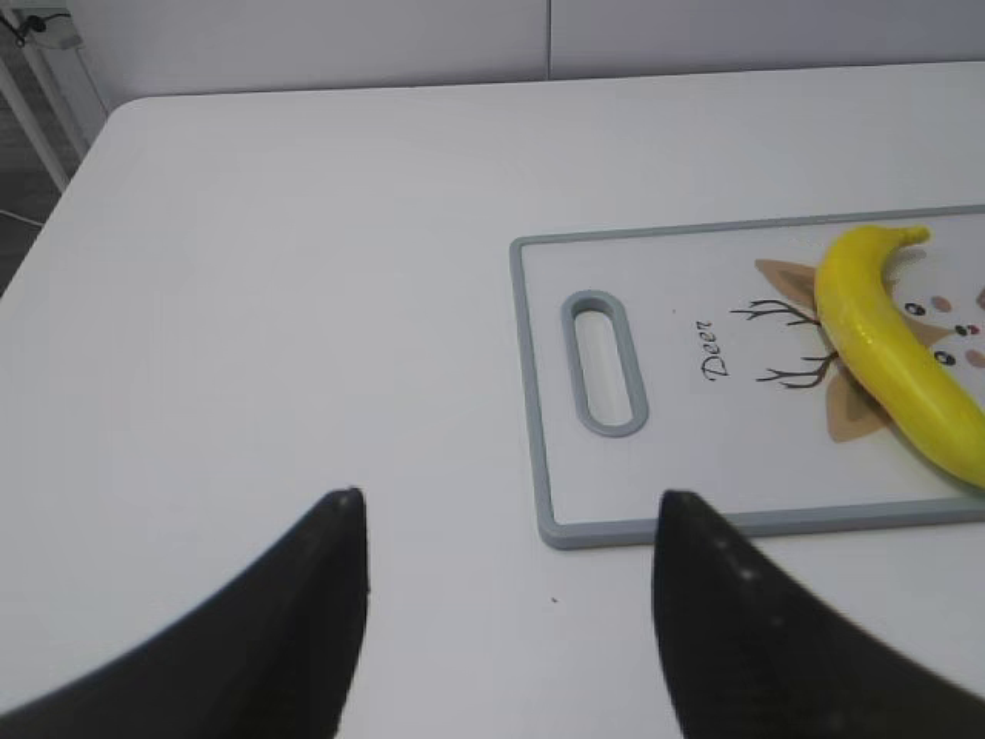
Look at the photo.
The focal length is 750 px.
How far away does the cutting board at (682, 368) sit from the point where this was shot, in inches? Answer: 17.5
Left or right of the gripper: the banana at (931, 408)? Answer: right
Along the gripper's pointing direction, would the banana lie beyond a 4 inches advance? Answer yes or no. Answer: Yes
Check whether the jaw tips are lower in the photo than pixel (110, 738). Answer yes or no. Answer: No
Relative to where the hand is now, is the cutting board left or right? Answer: right
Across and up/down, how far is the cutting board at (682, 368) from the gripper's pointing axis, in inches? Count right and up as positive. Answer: [4.1, -3.8]
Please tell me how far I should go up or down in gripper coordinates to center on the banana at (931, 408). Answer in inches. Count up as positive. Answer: -3.5
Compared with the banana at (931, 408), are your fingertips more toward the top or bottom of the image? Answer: Bottom
